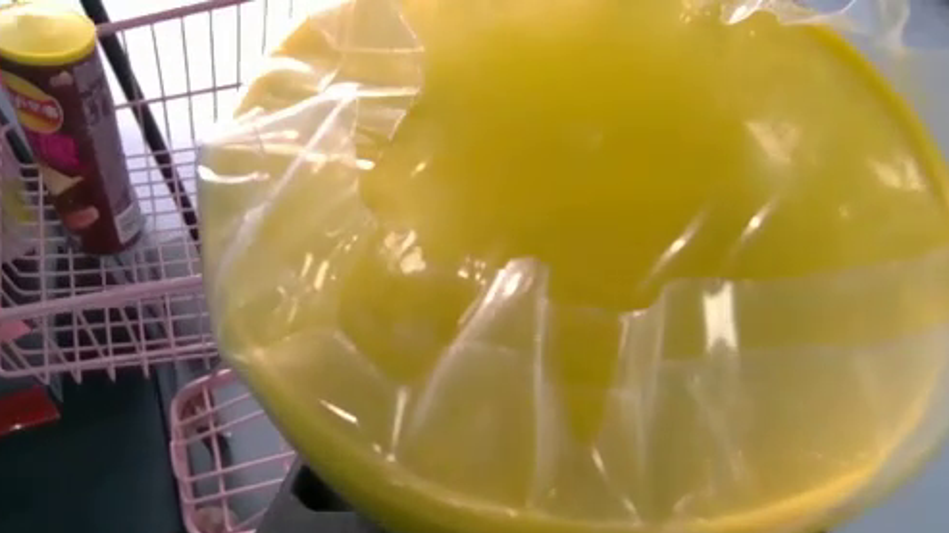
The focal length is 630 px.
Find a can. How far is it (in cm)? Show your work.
Position in the image: (37, 35)
Edges: (29, 142), (112, 107)
Apparent size = sqrt((112 - 29)**2 + (142 - 107)**2) = 90 px
True size ~ 6.8 cm
Depth = focal length * true size / apparent size = 630 * 6.8 / 90 = 47.6 cm
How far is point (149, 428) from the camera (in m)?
1.033
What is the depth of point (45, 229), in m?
0.608
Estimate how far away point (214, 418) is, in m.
1.124
